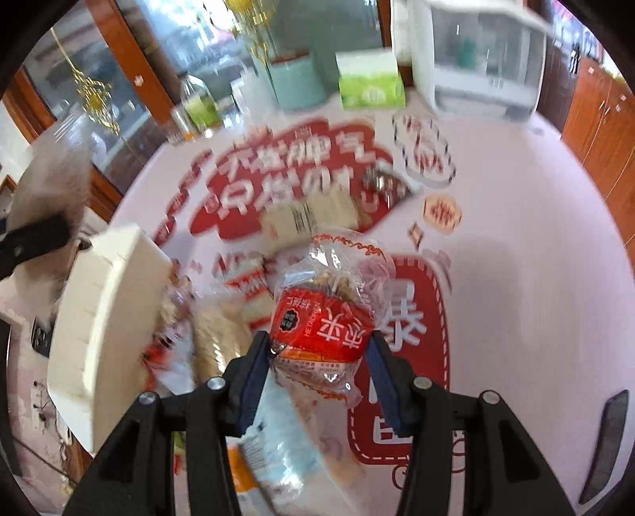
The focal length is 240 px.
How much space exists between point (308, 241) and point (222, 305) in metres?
0.119

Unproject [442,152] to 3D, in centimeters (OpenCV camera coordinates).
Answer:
(19.6, -19.2, 31.5)

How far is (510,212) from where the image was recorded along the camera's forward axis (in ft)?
0.801

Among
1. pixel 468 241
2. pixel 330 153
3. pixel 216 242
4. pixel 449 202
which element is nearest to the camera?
pixel 468 241

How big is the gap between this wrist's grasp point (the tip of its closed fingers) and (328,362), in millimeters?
26

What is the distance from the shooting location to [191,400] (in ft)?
0.207

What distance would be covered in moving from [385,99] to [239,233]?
1.242 ft

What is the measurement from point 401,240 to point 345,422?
7.85 inches

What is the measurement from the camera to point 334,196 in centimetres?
29.1

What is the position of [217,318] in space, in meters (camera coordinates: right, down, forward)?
(-0.100, 0.045, 0.223)

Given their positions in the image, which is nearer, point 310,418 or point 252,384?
point 252,384

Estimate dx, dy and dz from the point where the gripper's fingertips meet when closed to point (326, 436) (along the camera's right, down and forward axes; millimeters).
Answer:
(7, 113, 57)

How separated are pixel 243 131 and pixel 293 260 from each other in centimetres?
38.9

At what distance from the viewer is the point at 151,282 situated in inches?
10.58

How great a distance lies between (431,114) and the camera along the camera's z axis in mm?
369

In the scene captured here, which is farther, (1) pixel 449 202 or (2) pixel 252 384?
(1) pixel 449 202

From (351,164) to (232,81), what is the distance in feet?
1.374

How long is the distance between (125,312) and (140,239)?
3.66 inches

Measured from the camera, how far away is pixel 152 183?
0.474m

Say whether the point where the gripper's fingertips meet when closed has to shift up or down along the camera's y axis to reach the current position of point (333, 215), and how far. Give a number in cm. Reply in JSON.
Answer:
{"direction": "up", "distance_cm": 10.4}

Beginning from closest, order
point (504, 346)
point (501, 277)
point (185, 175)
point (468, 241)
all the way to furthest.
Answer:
1. point (504, 346)
2. point (501, 277)
3. point (468, 241)
4. point (185, 175)

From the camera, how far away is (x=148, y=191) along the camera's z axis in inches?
18.16

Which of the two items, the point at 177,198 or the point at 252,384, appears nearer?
the point at 252,384

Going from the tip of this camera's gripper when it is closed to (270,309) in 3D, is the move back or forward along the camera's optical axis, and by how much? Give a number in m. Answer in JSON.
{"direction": "forward", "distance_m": 0.117}

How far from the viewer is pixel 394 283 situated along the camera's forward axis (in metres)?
0.240

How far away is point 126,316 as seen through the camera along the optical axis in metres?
0.223

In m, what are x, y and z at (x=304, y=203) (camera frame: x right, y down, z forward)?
(-0.017, -0.088, 0.296)
